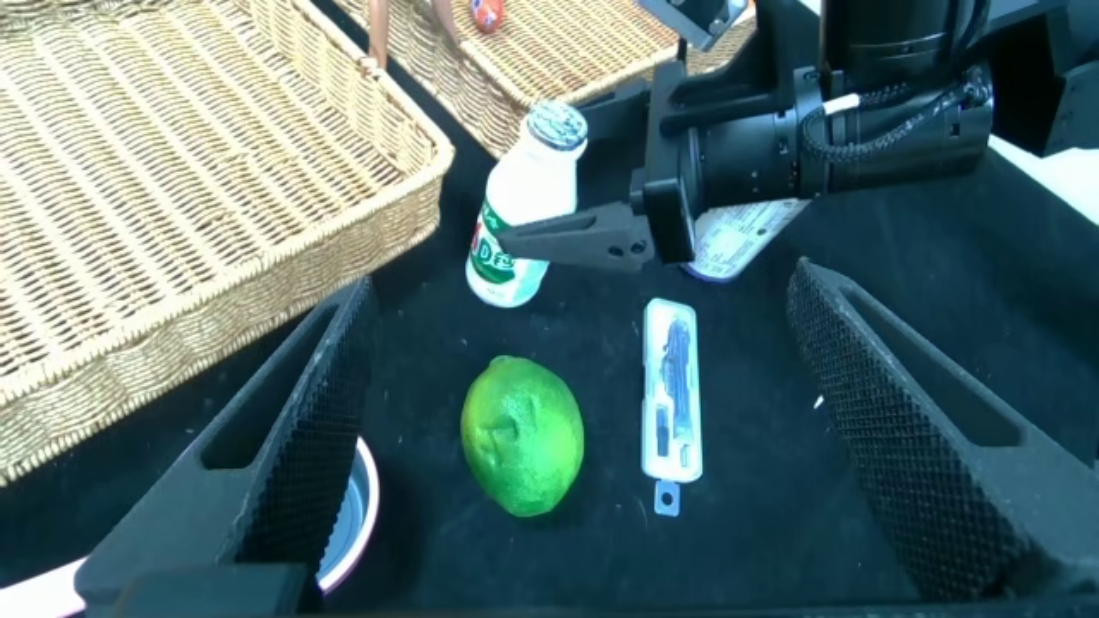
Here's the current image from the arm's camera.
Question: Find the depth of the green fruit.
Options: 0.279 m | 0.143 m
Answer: 0.279 m

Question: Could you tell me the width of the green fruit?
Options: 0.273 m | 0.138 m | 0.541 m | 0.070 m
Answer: 0.070 m

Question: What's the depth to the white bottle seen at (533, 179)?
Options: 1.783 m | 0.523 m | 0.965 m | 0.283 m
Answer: 0.283 m

